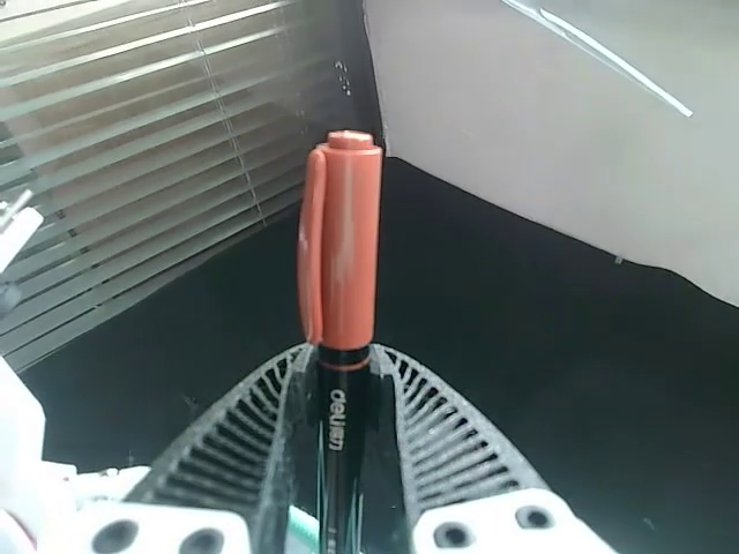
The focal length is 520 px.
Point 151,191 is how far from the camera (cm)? 64.7
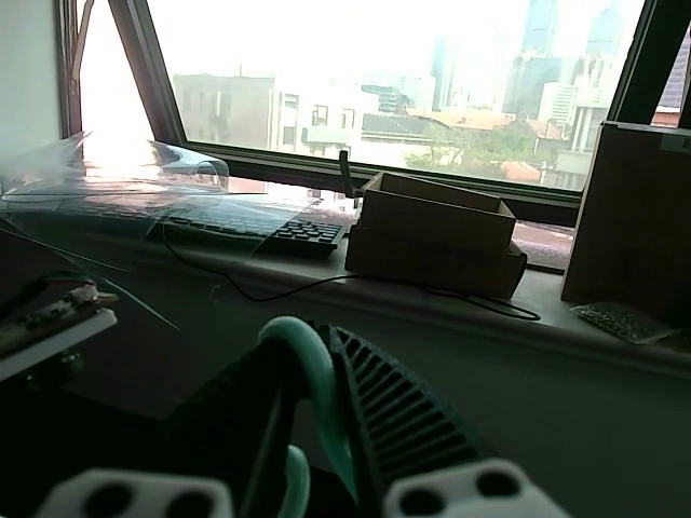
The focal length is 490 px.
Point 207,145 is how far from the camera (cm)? 114.6
